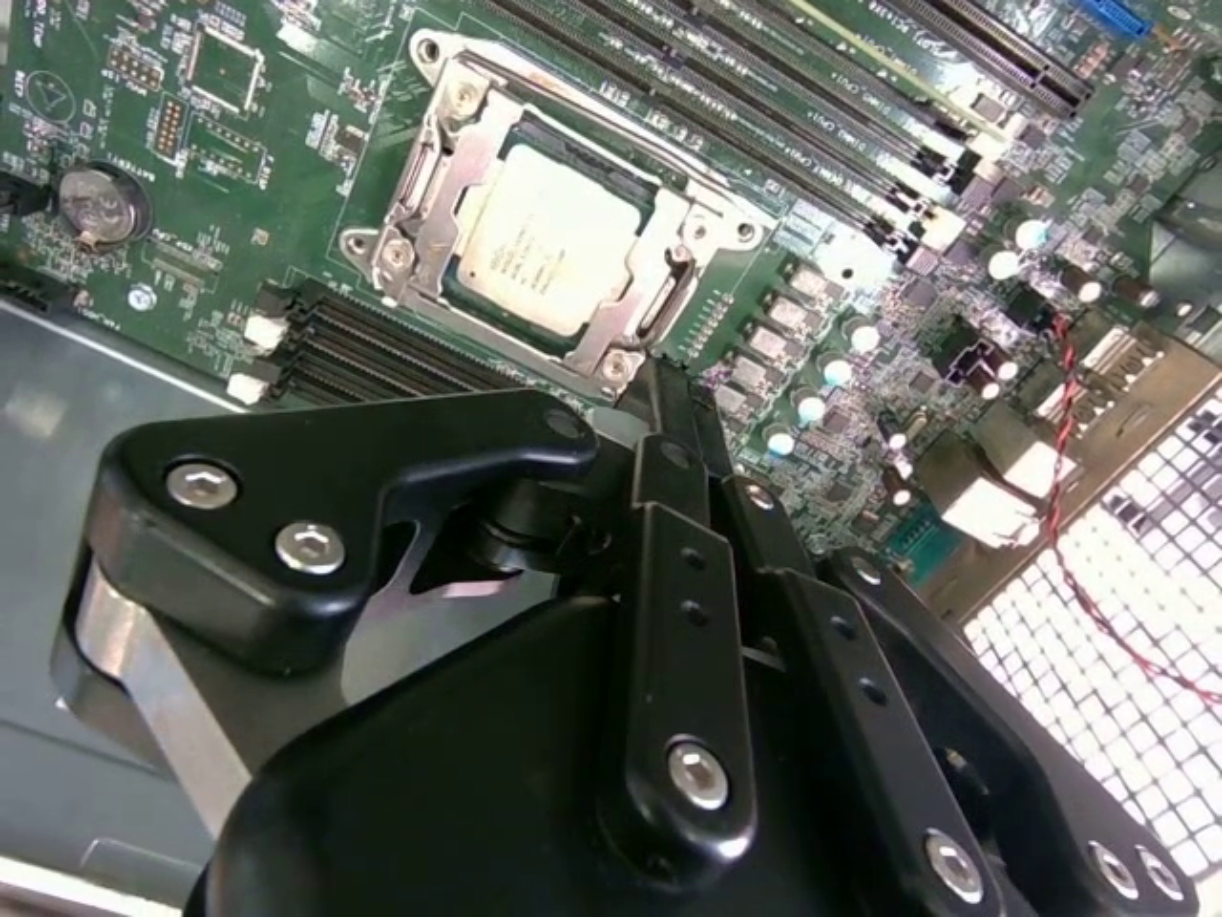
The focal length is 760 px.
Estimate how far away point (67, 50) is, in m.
0.191
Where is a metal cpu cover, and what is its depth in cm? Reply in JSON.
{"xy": [548, 247], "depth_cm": 20.5}
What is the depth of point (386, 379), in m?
0.235
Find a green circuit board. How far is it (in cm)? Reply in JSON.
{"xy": [260, 119], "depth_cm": 19.8}
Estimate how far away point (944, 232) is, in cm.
19.1
